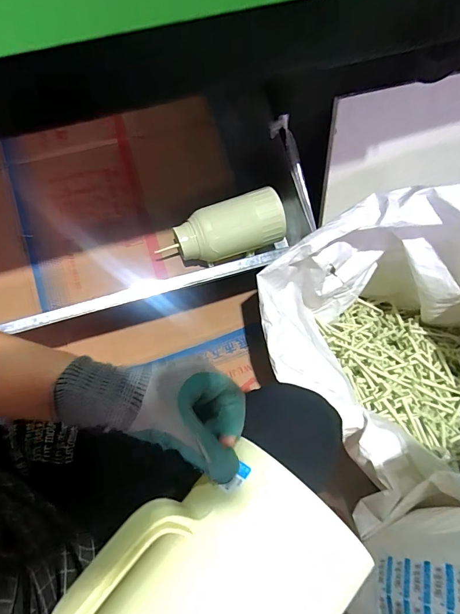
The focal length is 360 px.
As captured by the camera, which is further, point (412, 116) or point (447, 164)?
point (447, 164)

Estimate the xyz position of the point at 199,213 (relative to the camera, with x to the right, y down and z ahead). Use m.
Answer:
(-0.076, -0.221, 0.847)

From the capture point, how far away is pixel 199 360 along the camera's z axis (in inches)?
12.26

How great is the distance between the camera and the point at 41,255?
88.8 cm

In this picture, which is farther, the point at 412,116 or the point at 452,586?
the point at 412,116

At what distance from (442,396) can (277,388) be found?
0.590m

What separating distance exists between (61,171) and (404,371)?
98.7 centimetres

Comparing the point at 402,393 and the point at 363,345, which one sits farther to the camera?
the point at 363,345

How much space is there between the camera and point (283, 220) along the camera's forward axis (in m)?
0.844

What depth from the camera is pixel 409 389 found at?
2.800ft

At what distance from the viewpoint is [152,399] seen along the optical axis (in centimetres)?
28.3

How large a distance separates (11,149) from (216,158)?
0.532 meters

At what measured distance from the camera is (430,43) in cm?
60.6

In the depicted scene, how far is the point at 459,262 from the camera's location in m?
0.754

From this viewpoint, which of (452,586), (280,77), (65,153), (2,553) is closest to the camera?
(2,553)

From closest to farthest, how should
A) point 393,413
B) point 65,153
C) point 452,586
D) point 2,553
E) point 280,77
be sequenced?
point 2,553 < point 452,586 < point 280,77 < point 393,413 < point 65,153

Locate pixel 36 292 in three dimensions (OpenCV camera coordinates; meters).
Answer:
(-0.492, -0.037, 0.876)

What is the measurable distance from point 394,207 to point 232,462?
602mm

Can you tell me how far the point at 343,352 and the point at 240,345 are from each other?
0.255m

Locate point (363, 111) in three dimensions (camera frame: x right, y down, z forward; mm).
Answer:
(283, -422, 805)

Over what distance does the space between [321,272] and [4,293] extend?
756 millimetres

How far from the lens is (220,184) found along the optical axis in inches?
37.62

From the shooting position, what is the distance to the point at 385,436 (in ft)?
2.045
